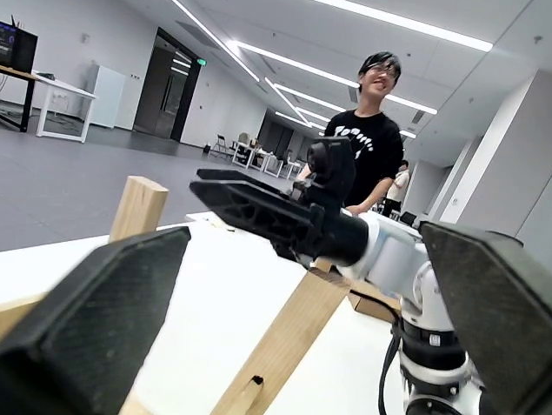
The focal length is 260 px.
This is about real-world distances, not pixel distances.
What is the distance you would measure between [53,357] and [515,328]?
8.9 cm

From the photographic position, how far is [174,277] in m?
0.089

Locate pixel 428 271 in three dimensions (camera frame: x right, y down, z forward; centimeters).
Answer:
(13.1, 5.5, 21.7)

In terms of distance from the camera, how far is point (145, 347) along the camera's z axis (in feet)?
0.236

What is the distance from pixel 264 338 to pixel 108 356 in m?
0.156

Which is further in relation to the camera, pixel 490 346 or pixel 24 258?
pixel 24 258

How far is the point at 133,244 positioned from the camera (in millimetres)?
68

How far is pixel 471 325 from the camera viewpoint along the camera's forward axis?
0.215ft

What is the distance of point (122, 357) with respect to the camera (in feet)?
0.204

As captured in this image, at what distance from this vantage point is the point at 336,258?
219 millimetres

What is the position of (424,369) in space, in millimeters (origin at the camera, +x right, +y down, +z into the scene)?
(143, 157, 239)

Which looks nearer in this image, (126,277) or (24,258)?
(126,277)

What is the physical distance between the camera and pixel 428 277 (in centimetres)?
21.7

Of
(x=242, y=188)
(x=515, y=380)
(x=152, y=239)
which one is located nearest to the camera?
(x=515, y=380)

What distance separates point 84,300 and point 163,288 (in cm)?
3.1

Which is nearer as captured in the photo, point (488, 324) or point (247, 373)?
point (488, 324)

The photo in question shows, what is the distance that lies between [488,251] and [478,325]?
0.065ft

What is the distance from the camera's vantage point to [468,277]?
2.64 inches

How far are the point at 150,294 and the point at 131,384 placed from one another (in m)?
0.022

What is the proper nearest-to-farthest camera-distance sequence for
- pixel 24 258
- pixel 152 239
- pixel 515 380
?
pixel 515 380 < pixel 152 239 < pixel 24 258

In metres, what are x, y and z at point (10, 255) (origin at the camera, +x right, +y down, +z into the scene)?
(-0.373, 0.068, 0.389)

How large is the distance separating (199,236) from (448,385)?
569mm

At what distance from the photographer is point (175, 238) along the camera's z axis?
0.089 metres
